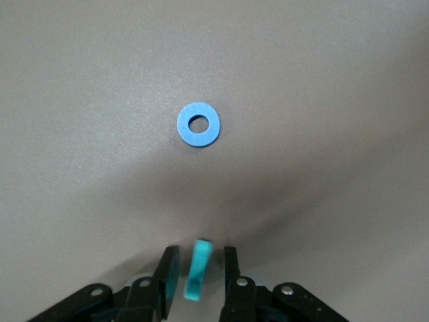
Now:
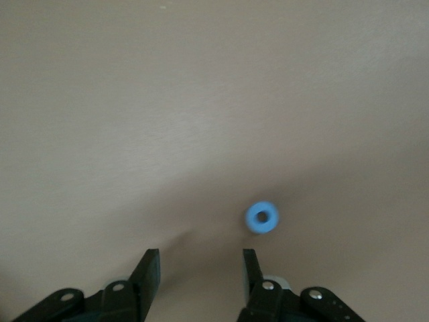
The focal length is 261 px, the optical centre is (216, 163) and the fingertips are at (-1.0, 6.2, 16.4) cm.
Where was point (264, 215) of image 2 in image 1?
[200, 121]
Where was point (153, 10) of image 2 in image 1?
out of view
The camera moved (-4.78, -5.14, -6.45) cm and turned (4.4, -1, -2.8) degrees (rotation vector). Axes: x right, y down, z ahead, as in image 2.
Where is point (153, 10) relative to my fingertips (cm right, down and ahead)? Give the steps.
Match in image 1: out of view, so can't triangulate
Depth: about 21.6 cm
Right of the camera: about -5.3 cm
Down from the camera: about -12.9 cm
Offset = (right, down, depth) - fingertips = (-5.3, -12.9, 21.6) - (-1.0, 6.2, 16.4) = (-4.3, -19.1, 5.2) cm
If I closed now, would that point be between the fingertips? no
